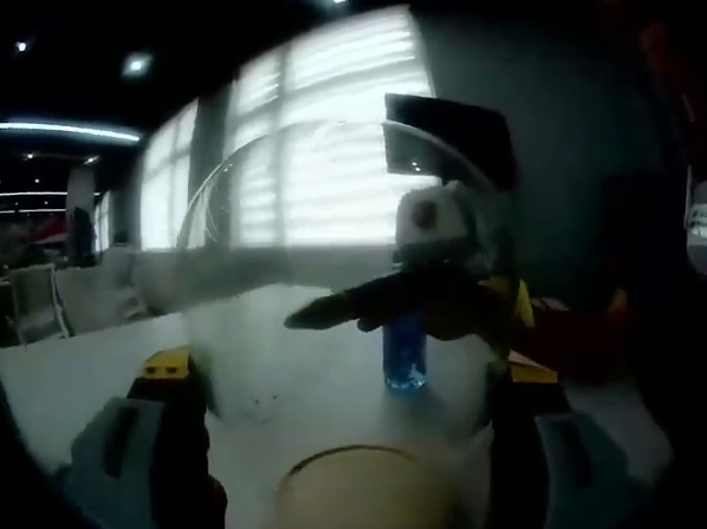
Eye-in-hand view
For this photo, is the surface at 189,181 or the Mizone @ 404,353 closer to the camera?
Mizone @ 404,353
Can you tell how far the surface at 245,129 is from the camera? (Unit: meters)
1.66
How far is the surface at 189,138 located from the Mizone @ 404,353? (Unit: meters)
2.82
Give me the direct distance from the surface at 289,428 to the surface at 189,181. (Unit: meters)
2.55
